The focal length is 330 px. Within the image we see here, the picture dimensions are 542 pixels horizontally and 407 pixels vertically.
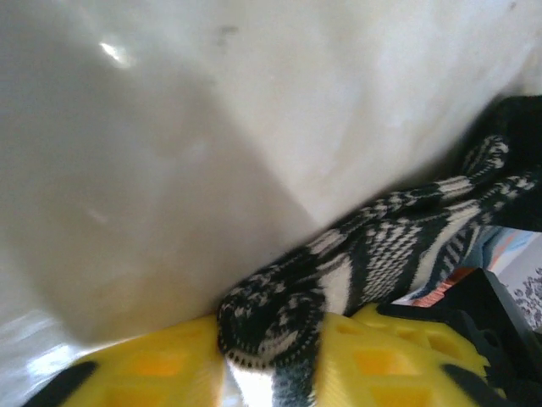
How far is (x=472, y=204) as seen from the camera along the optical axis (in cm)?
10.6

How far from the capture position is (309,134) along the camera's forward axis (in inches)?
2.37

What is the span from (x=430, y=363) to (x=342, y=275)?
3.6cm

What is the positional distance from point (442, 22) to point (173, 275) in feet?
0.229

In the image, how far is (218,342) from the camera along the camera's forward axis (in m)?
0.079

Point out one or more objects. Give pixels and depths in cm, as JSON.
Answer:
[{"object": "striped sock", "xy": [398, 246], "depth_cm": 10.4}]

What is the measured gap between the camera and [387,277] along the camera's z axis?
0.378ft

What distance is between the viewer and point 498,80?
0.093m

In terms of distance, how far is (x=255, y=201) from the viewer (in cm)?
6.2

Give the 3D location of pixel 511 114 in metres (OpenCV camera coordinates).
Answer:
(0.080, -0.030, 0.107)

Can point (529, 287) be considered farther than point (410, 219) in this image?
Yes

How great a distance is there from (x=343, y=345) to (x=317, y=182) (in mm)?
35

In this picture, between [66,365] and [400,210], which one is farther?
[400,210]

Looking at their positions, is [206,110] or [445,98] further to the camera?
[445,98]

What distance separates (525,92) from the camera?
111 mm

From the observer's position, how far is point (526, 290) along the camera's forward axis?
0.628 m

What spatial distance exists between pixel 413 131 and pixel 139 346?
0.080 meters

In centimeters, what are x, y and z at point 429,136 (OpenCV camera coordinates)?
(4.4, -1.9, 8.9)
